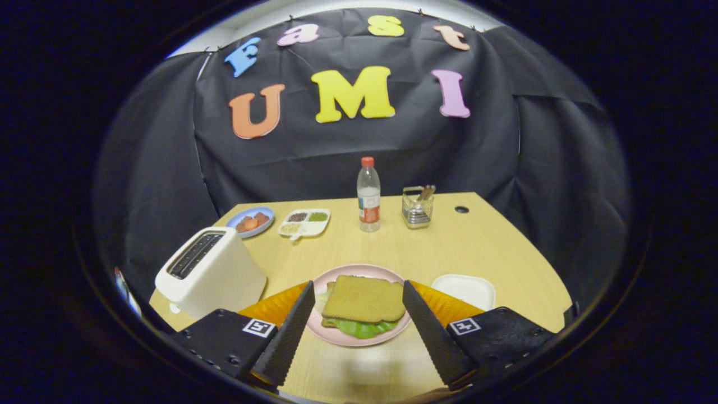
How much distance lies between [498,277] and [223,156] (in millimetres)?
1230

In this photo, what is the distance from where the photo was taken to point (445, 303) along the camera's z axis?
0.309 ft

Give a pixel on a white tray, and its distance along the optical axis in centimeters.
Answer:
(465, 289), 29.1 centimeters

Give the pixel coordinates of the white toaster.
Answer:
[210,272]

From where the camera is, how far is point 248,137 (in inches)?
27.13

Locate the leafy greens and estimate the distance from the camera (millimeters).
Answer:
[359, 328], 226 millimeters

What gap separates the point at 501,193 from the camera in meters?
0.817

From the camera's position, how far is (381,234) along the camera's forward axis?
514mm

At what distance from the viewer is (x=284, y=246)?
0.468 m

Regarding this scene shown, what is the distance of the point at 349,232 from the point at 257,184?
610mm

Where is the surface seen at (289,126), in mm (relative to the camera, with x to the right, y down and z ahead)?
(-339, -416, 699)

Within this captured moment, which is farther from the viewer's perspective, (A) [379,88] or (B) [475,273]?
(A) [379,88]

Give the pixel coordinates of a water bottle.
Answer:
(368, 195)

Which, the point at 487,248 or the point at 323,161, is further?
the point at 323,161

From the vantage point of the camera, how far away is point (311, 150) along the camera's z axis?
30.15 inches

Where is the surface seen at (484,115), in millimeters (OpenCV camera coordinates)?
(613, -527, 648)

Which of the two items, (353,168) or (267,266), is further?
(353,168)

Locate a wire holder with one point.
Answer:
(418, 207)

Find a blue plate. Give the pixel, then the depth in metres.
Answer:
[252,219], 0.572 metres

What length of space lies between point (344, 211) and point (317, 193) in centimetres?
28.4

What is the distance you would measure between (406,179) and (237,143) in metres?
0.887

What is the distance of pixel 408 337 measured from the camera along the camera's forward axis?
214 mm

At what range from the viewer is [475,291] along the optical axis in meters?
0.279
